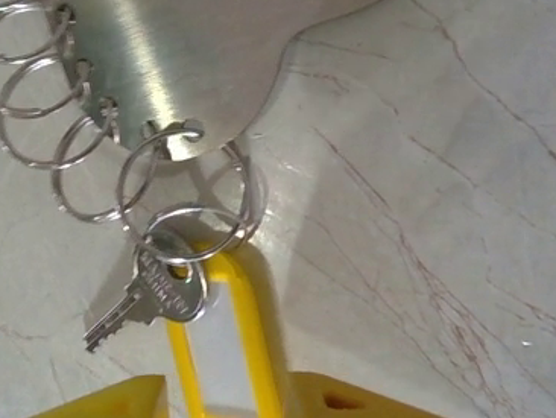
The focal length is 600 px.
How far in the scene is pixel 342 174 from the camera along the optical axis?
98 millimetres

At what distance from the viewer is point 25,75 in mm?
116

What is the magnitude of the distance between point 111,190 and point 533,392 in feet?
0.268

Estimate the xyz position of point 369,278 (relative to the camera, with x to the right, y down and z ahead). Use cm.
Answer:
(1.5, 1.2, 10.2)

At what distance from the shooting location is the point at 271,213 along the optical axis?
0.105m

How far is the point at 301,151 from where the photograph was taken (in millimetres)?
100

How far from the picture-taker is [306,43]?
9.4 cm

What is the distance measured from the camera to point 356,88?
0.093m

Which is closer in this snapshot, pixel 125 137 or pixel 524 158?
pixel 524 158

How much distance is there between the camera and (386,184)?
9.6cm

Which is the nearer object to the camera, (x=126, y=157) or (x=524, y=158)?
(x=524, y=158)

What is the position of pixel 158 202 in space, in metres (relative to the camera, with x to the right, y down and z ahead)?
(-0.023, -0.001, 0.113)

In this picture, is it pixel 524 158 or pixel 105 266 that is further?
pixel 105 266

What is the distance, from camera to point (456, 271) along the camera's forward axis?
0.097m

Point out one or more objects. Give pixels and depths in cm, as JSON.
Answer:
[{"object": "yellow plastic tag", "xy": [222, 379], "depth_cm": 12.0}, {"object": "small silver key", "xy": [166, 288], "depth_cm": 11.7}]

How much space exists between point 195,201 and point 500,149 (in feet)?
0.171

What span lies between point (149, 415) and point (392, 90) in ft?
0.190

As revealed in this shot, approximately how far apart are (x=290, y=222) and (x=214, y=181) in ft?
0.051
